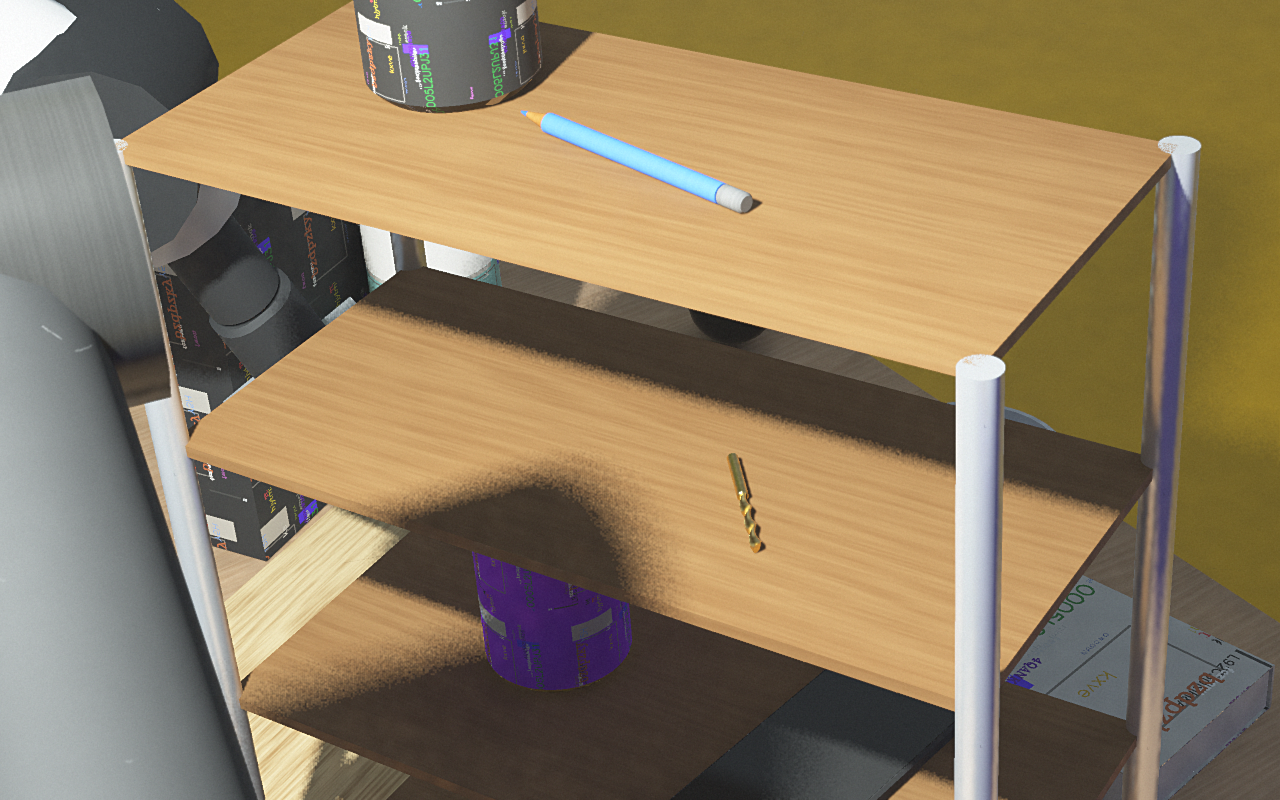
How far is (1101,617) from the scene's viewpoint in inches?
53.99

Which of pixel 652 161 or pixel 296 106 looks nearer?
pixel 652 161

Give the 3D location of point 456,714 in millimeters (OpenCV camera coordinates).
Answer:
(-90, 154, 1138)

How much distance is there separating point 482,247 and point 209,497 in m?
0.669

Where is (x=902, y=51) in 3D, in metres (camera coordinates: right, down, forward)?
(0.443, -0.589, 3.919)

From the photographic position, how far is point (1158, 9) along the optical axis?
399.0cm

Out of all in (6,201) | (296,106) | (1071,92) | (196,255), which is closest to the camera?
(6,201)

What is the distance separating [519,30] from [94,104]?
365mm

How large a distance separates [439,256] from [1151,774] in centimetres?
60.7

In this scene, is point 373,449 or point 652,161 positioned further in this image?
point 373,449

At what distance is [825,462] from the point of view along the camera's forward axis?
1.030 meters

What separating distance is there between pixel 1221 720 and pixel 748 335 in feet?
1.698

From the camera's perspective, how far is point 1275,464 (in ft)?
9.307

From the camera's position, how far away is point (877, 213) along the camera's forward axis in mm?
901

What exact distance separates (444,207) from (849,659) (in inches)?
9.51

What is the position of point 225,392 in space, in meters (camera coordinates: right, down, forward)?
(-0.261, -0.005, 1.463)

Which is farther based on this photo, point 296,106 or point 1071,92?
point 1071,92

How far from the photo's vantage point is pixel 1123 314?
315.6 centimetres

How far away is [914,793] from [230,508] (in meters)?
0.610

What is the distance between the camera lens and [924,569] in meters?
0.959

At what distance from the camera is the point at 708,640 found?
46.17 inches

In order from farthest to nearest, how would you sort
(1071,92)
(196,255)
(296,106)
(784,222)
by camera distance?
(1071,92) > (196,255) > (296,106) > (784,222)

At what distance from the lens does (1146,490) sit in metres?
1.016
